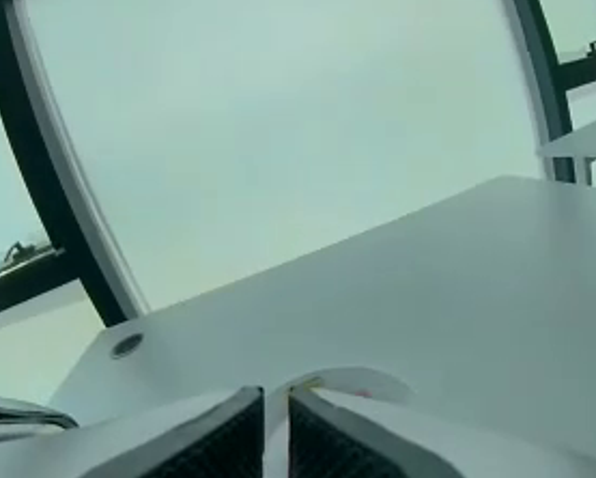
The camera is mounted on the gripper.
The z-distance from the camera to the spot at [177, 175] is 0.870m.
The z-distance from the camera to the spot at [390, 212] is 1.052m.
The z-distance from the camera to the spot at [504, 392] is 0.210m.
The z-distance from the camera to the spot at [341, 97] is 0.922m.
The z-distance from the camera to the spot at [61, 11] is 0.663m.
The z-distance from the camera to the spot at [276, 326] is 0.394m.
